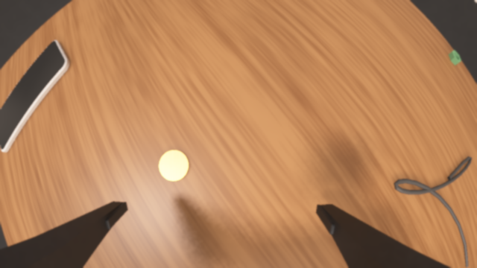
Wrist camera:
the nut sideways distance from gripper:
0.323 m right.
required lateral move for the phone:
Left.
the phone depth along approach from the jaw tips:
0.084 m.
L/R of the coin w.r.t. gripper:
Left.
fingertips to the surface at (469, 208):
0.296 m.
